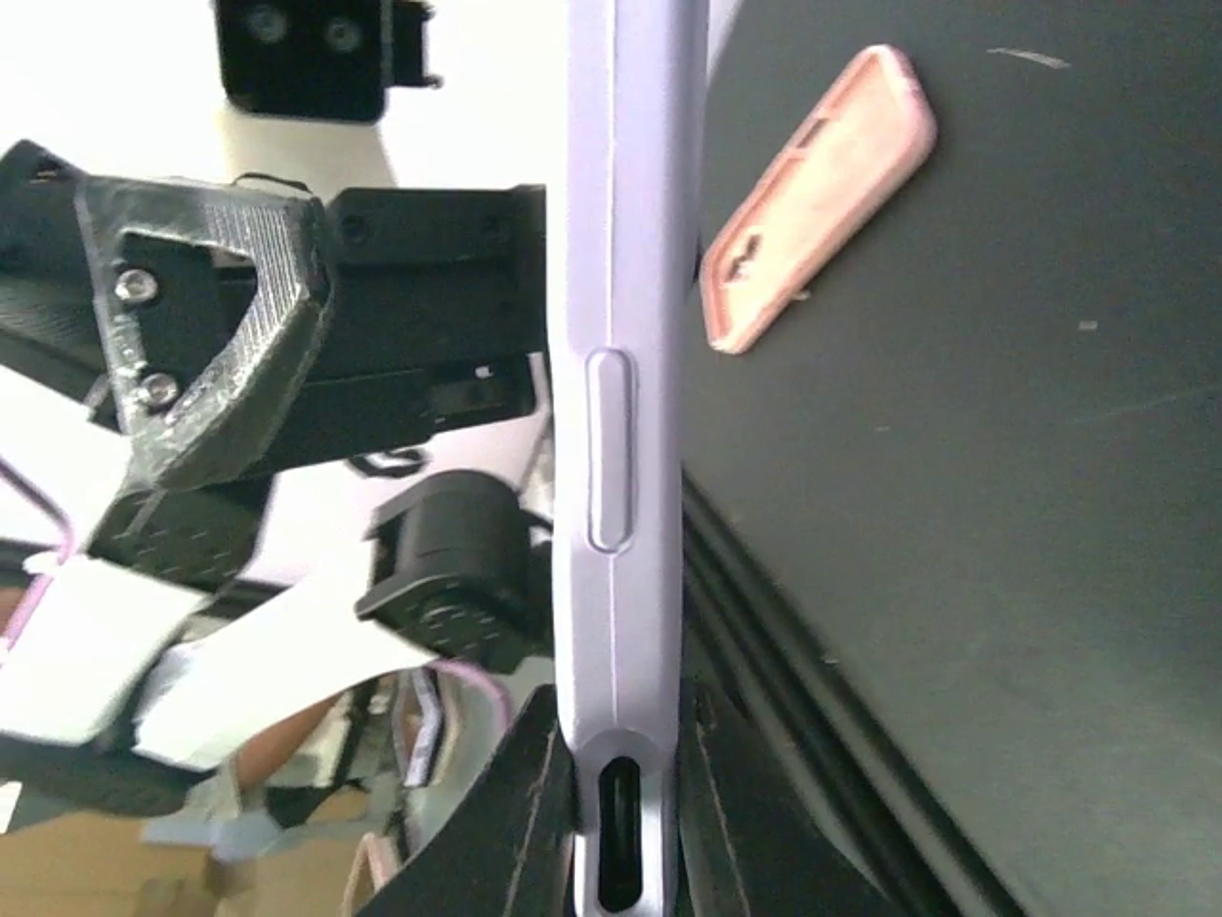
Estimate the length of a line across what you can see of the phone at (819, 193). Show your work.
Real size ≈ 15.9 cm
Endpoints: (706, 334), (913, 79)
Size in the image = √((913 - 706)² + (334 - 79)²) = 328 px
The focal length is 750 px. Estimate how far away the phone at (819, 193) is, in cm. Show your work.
Depth = focal length × real size / size in the image = 750 × 15.9 / 328 = 36.4 cm
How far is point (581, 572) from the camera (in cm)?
6.9
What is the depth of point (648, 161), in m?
0.062
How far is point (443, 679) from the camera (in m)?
0.785
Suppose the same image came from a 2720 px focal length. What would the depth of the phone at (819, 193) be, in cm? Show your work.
Depth = focal length × real size / size in the image = 2720 × 15.9 / 328 = 131.9 cm
